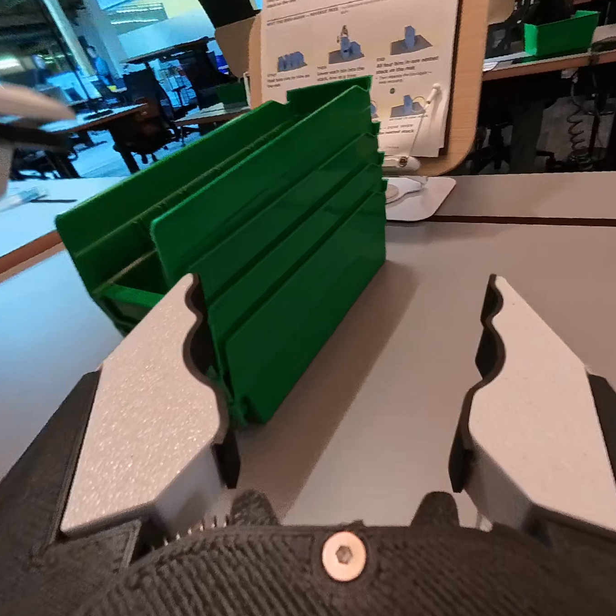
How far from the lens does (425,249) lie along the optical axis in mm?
467

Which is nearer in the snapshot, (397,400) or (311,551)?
(311,551)

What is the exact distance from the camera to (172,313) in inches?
4.22

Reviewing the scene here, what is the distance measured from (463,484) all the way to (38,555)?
2.85 inches

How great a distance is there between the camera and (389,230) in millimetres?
531

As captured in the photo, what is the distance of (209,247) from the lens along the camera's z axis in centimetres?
22.6

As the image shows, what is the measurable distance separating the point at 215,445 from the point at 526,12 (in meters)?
1.981

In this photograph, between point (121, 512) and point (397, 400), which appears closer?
point (121, 512)

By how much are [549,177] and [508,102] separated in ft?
4.277

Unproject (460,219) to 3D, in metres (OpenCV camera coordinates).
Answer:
(0.221, -0.128, 0.506)

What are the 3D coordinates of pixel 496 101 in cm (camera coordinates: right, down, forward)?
(84.8, -92.6, 154.7)

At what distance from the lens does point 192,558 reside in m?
0.052

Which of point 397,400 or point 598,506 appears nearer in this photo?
point 598,506

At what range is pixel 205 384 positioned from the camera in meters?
0.085

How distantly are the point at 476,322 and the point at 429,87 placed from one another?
291 mm

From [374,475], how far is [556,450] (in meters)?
0.211

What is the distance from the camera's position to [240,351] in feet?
0.859

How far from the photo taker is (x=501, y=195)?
1.738 feet

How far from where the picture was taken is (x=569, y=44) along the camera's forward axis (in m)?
1.258

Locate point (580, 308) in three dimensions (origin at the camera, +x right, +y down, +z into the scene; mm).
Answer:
(256, 0, 319)

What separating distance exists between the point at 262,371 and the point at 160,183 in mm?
167
